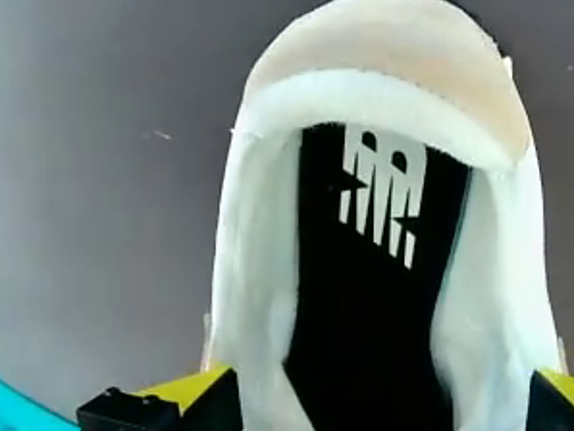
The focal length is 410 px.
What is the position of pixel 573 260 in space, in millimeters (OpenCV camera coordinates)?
(136, 22, 161)

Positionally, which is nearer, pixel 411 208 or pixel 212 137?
pixel 411 208

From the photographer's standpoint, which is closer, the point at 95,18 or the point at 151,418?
the point at 151,418

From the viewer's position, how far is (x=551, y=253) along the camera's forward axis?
0.163 metres

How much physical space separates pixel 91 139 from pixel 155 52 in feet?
0.228

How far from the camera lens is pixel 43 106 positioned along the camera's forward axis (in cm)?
23.4

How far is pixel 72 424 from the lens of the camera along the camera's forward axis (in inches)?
14.52

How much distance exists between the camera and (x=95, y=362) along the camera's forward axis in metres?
0.303

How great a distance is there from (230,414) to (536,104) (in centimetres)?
16.6

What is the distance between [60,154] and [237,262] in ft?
0.617

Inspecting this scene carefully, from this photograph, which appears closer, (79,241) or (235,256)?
(235,256)

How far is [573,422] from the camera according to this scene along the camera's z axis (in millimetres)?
65

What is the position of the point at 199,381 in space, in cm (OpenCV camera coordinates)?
(-2.4, 4.1, 9.5)

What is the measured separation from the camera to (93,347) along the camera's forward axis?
29.6cm

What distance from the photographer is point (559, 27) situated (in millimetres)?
131

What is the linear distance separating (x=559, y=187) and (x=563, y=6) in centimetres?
8.4

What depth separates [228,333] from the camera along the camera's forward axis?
0.120m
